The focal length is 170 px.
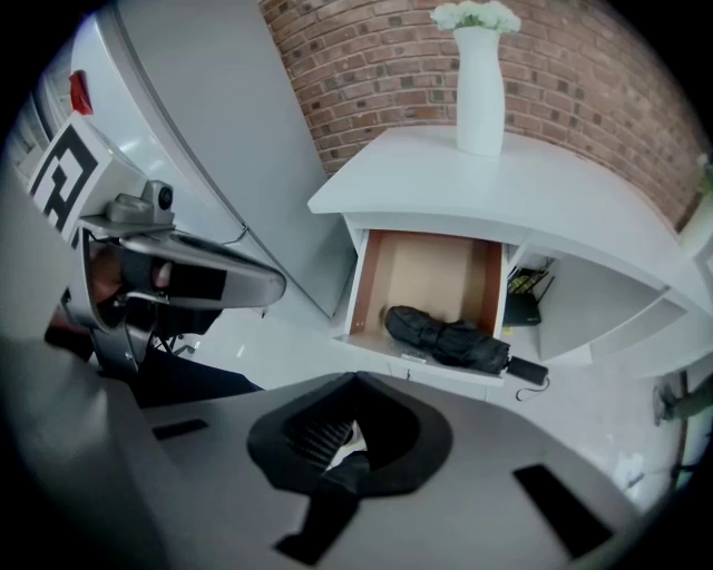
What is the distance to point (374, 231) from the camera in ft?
1.237

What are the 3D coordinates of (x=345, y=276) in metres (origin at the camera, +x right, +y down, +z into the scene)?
(-0.063, -0.049, 0.938)

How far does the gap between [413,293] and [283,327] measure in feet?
3.080

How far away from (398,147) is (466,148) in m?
0.140

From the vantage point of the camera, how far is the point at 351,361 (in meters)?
0.833

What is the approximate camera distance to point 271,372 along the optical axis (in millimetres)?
924

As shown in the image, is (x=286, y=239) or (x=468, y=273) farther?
(x=286, y=239)

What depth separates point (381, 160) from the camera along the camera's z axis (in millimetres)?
273

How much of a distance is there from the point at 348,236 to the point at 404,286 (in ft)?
2.025

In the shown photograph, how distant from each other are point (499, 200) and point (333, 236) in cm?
71.8

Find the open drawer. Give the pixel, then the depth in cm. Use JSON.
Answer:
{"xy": [429, 267], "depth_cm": 38.5}

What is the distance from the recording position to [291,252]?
563 mm

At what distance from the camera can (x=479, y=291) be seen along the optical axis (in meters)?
0.331

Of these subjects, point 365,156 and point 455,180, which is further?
point 365,156

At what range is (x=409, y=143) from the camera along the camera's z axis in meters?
0.298

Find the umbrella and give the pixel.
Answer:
(457,340)

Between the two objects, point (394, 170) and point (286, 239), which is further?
point (286, 239)

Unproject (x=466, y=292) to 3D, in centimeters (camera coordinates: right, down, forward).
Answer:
(24.6, 1.5, 34.3)

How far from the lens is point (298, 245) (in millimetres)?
588
